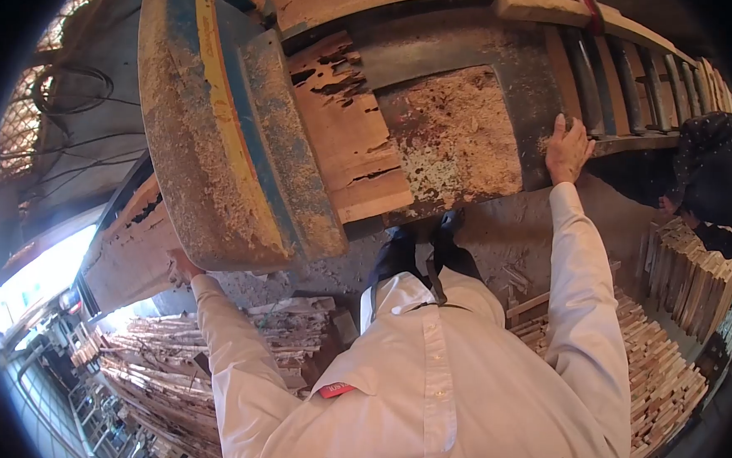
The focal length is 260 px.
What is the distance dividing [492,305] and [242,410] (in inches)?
22.36

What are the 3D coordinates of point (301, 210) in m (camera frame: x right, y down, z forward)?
(-0.093, -0.028, 0.358)

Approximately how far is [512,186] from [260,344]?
574mm

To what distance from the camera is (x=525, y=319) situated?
1.480 metres

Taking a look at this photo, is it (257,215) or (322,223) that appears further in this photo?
(322,223)

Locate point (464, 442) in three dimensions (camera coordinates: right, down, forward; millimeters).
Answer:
(83, 179, 146)

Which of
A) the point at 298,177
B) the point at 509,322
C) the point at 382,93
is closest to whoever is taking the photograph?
the point at 298,177

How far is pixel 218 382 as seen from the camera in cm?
28.7

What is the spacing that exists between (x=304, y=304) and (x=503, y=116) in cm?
143.3

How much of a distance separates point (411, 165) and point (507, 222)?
1158mm

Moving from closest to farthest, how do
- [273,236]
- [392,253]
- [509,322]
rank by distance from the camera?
[273,236]
[392,253]
[509,322]

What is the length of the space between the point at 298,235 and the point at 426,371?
0.833 feet

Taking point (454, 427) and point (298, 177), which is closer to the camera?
point (454, 427)

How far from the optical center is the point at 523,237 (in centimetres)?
137.5

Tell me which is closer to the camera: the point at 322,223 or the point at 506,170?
the point at 322,223

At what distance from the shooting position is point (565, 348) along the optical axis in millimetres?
222

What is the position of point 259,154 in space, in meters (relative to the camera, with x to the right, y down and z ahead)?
(-0.143, -0.101, 0.313)

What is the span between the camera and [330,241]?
36.8 centimetres

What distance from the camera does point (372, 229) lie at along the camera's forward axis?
1.721 ft

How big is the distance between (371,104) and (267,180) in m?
0.225

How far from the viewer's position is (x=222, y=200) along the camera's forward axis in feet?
0.726

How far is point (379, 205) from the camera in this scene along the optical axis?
461 mm

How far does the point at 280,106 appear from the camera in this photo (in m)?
0.313
